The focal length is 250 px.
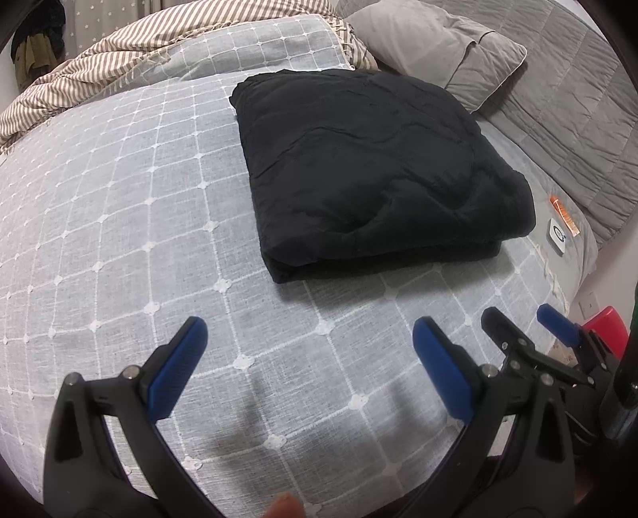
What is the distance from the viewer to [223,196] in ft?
0.86

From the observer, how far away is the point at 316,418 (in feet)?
0.54

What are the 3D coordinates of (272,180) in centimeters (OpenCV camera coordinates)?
(-3.3, -6.7, 20.5)

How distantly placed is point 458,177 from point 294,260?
0.529 ft

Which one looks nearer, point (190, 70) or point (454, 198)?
point (454, 198)

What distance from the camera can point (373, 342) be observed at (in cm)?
20.0

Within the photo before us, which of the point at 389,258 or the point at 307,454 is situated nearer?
the point at 307,454

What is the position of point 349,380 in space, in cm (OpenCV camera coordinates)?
(3.2, 10.0, 18.1)

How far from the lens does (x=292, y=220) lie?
0.18 metres

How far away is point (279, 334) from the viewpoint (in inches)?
7.67

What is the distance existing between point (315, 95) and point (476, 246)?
0.859ft

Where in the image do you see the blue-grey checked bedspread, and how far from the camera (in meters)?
(120, 223), 0.224 meters

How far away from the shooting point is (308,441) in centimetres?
15.2

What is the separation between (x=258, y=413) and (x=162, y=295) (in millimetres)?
132

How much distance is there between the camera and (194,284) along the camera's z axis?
0.671 ft

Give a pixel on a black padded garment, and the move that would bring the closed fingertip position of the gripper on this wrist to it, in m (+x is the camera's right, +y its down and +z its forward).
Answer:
(371, 167), offset (0.049, -0.106, 0.053)

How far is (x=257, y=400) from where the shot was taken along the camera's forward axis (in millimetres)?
165

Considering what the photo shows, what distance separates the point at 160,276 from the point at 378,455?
25.1 cm

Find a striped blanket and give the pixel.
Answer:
[80,72]

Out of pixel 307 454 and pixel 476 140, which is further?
pixel 476 140
